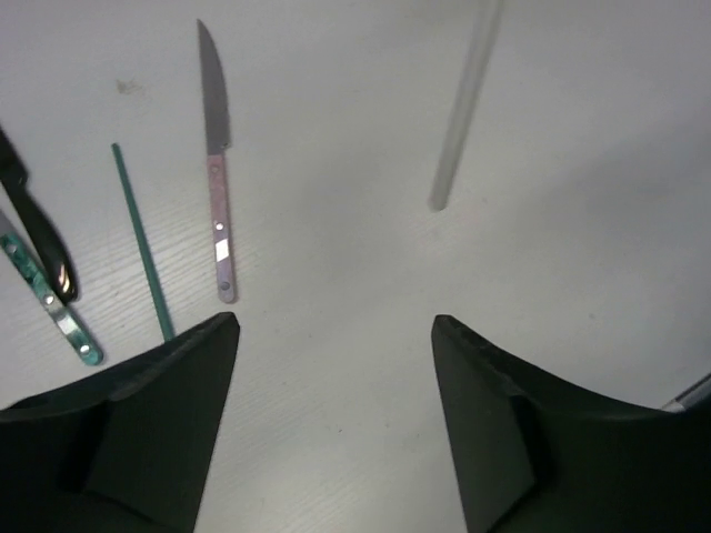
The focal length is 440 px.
Along where the gripper points, the separation between its tips and the pink-handled knife at (x=213, y=78) is 262 millimetres.
Along where the gripper points, the separation between its tips and the teal-handled knife at (x=64, y=319) is 86 millimetres.
Along where the gripper points, the separation between its tips and the black knife at (x=42, y=233) is 137 millimetres.
Along where the gripper points, the separation between its tips and the green stick at (x=151, y=274) is 119 millimetres.
In the photo, the pink-handled knife at (x=213, y=78) is found to the left of the gripper.
